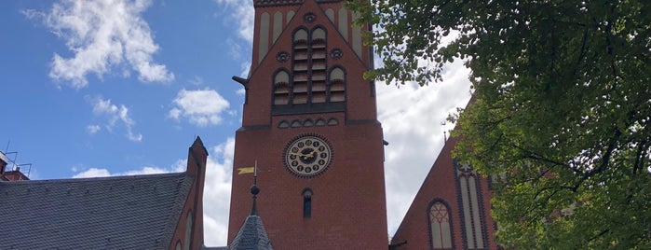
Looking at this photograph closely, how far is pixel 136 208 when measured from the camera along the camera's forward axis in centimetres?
1812

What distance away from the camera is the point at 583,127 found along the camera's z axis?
10.5 m

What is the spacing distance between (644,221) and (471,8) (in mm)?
3905

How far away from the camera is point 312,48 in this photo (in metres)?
26.7

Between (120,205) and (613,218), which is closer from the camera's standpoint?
(613,218)

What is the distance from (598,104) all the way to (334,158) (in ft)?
48.0

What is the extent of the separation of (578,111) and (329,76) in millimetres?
17116

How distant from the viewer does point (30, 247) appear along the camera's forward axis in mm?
16500

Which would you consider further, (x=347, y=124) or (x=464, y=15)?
(x=347, y=124)

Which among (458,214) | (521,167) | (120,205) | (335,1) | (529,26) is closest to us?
(529,26)

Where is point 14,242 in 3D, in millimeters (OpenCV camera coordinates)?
(-8562, 3217, 16766)

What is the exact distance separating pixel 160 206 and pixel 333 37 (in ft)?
39.4

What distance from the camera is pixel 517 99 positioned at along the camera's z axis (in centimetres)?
1018

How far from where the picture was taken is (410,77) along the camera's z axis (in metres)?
11.1

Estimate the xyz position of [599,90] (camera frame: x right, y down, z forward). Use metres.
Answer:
(4.09, -0.52, 9.10)

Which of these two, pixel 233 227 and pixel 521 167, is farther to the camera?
pixel 233 227

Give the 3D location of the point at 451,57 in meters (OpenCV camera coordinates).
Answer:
(2.06, -1.11, 9.98)

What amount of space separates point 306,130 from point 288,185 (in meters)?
2.44

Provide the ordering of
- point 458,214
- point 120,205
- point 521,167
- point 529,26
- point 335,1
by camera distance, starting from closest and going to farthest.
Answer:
1. point 529,26
2. point 521,167
3. point 120,205
4. point 458,214
5. point 335,1

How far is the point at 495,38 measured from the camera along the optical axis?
894 cm

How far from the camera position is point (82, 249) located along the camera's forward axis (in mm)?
16250

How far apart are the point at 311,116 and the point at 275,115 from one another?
152 centimetres

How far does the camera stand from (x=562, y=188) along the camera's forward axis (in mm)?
11391
